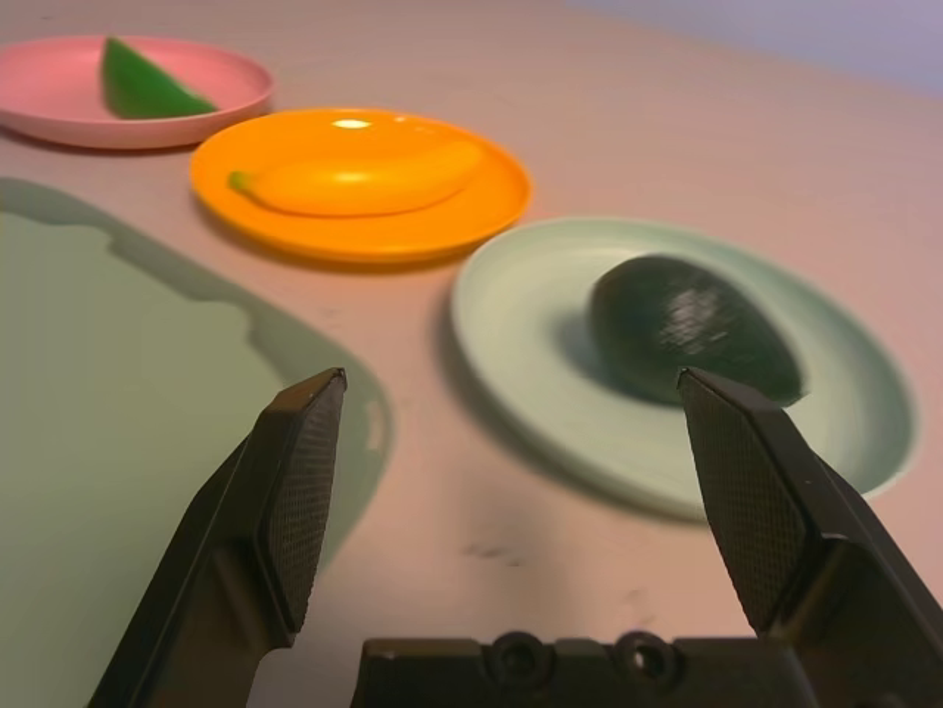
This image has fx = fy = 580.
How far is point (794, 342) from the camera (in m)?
0.274
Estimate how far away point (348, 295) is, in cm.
26.7
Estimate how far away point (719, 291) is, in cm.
22.5
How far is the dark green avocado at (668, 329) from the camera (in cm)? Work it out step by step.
True size ≈ 7.1 cm
Endpoints: (589, 328), (775, 331)
Size in the image = √((775 − 589)² + (331 − 328)²) = 186 px
Distance from the camera = focal length × true size / size in the image = 580 × 7.1 / 186 = 22.1 cm
